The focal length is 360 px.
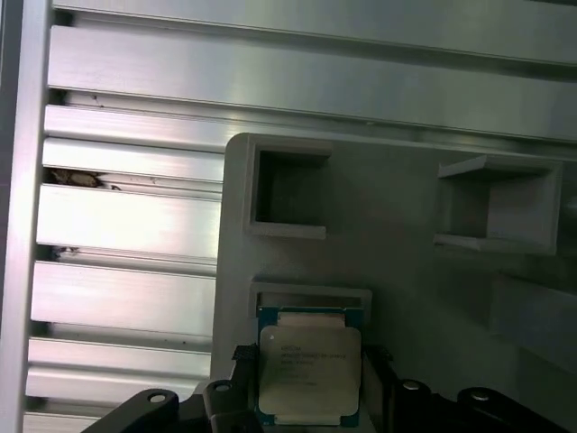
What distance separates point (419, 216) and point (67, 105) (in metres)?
0.187

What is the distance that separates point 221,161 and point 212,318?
0.263ft

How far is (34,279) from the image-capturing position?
179mm

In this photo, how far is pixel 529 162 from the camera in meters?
0.141

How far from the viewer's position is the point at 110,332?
0.605 ft

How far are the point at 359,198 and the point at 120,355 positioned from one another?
0.482 ft

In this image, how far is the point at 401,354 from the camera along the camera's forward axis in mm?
180

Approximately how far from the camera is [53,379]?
18.3 cm

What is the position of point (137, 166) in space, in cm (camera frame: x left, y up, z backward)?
(7.7, 2.8, -18.1)

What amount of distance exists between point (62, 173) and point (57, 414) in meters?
0.126

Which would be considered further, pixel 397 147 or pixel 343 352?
pixel 397 147

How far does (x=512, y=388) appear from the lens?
18.3 centimetres

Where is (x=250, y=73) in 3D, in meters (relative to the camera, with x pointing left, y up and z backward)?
(0.019, 0.074, -0.179)

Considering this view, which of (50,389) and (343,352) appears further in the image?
(50,389)

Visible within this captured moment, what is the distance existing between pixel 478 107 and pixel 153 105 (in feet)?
0.548

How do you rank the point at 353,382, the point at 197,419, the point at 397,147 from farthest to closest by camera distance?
the point at 397,147 > the point at 353,382 > the point at 197,419

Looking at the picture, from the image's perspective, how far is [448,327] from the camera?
0.181 metres

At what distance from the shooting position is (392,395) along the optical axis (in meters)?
0.110

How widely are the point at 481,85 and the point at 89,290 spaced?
229 millimetres

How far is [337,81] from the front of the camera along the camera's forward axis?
0.181m

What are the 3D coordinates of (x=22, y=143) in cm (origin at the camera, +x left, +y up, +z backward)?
(13.4, 3.9, -17.7)

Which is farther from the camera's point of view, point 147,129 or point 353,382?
point 147,129

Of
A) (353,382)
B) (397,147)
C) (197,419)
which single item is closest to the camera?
(197,419)
